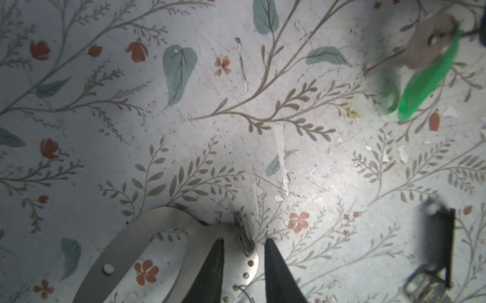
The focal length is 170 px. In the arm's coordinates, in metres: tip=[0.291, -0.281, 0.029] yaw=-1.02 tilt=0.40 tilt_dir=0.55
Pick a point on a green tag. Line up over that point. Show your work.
Green tag: at (426, 84)
Spot straight below the gripper: (241, 235)
Error right in the picture ~ 0.085 m
Error up in the picture ~ 0.081 m
Picture right, in the arm's axes = (cos(yaw), sin(yaw)) = (cos(-1.02), sin(-1.02)) = (0.523, -0.852)
Picture up, in the arm's axes = (-sin(yaw), cos(yaw)) = (0.852, 0.523)
Move = error right * picture right + error up * picture up = 0.085 * (0.523, -0.852) + 0.081 * (0.852, 0.523) = (0.113, -0.030) m
Target = tip + move = (0.291, -0.281) + (0.113, -0.030) = (0.404, -0.311) m
Length of the move = sqrt(0.113**2 + (-0.030)**2) = 0.117 m
Lined up already (within 0.02 m)? 0.117 >= 0.02, so no
